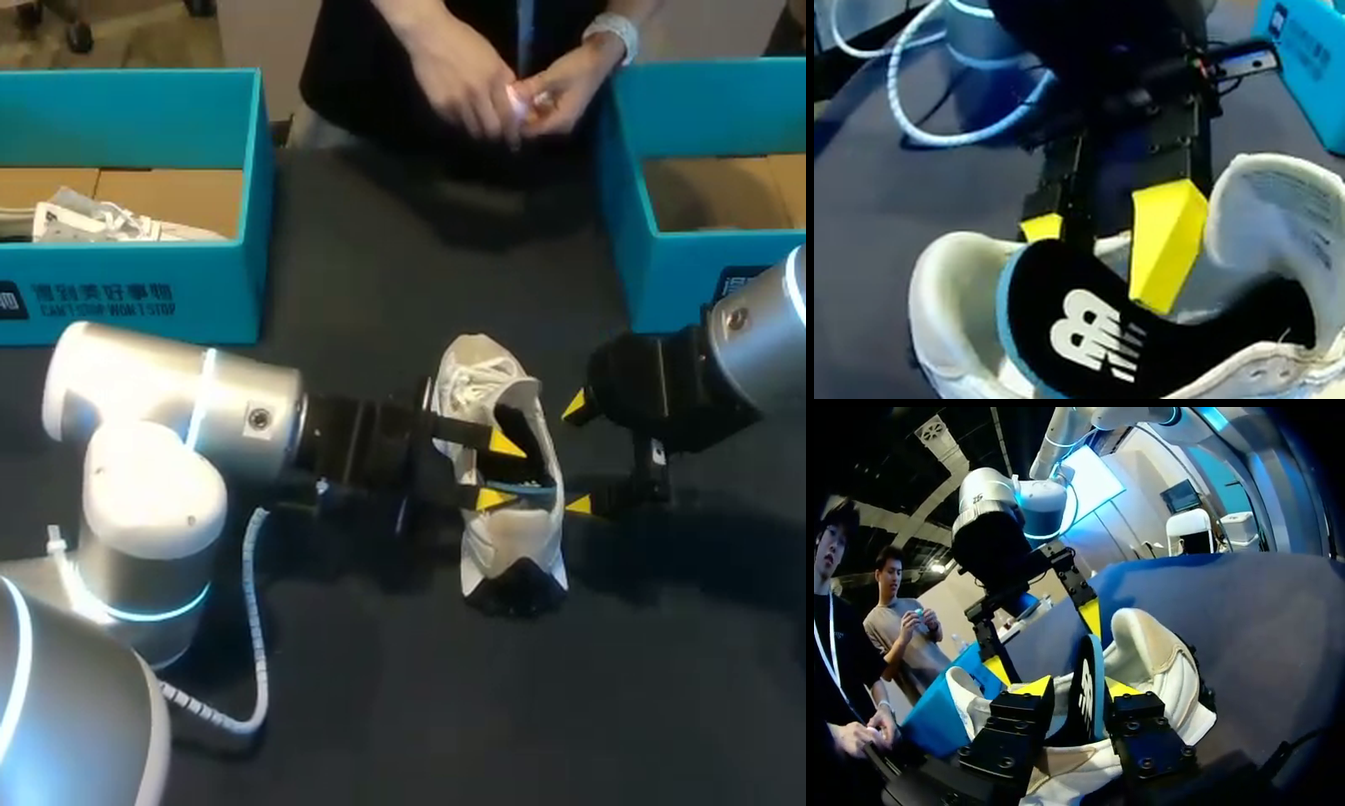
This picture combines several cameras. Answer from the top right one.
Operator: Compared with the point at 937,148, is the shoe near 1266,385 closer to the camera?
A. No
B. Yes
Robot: B.
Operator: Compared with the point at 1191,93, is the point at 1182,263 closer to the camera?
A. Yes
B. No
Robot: A.
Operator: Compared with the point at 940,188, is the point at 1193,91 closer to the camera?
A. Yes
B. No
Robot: A.
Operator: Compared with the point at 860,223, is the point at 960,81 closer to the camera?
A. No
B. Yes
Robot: A.
